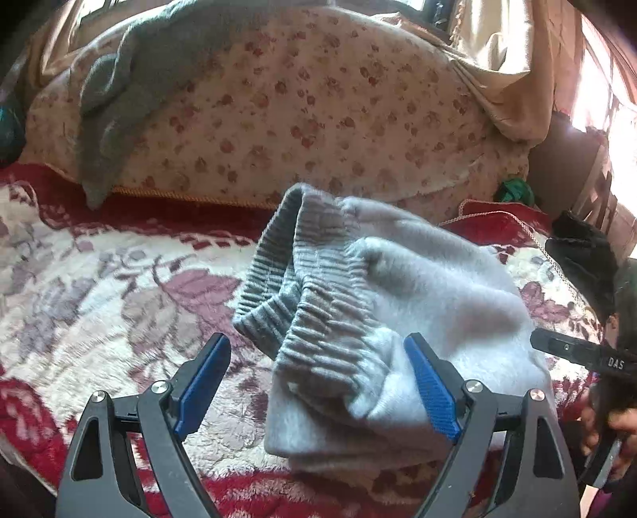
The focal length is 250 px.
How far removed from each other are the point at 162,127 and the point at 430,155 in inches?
23.61

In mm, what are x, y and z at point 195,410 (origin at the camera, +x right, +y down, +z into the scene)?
(-42, 50, 67)

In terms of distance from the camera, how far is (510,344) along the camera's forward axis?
142 mm

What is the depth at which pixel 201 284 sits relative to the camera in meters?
0.261

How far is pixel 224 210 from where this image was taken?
0.412 metres

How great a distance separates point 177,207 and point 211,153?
11.9 cm

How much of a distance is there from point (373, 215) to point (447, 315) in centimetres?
9.2

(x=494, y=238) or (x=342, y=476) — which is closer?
(x=342, y=476)

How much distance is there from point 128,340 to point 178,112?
0.436 meters

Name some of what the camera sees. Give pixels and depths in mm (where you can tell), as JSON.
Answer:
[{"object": "red floral blanket", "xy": [99, 287]}, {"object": "flowered cushion", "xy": [298, 103], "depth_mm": 403}]

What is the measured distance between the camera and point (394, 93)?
42.9 cm

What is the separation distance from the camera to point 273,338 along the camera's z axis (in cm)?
12.5

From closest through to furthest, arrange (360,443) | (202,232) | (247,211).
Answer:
1. (360,443)
2. (202,232)
3. (247,211)

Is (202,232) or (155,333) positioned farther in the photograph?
(202,232)

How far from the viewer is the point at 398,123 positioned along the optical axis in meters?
0.468

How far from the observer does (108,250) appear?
0.855 feet

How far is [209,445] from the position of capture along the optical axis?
13.4cm

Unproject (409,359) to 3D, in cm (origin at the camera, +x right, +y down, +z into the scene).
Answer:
(4.3, 4.2, 10.2)
